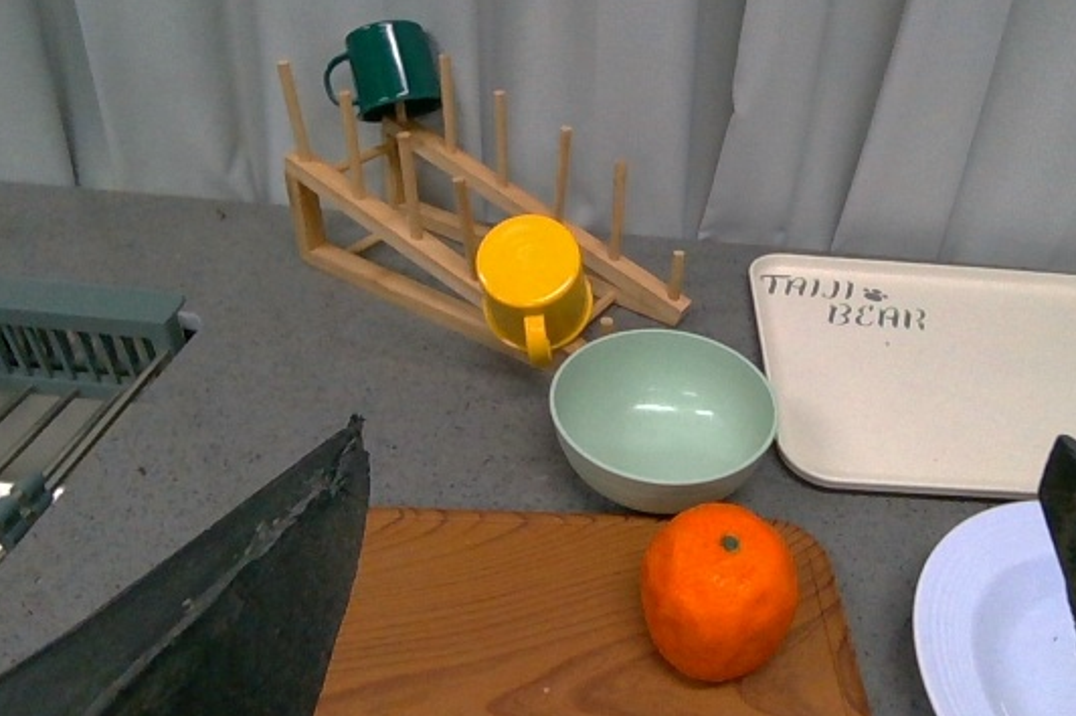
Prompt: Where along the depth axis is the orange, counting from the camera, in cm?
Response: 35.1

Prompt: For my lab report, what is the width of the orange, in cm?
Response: 7.3

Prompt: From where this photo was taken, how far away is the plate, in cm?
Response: 39.8

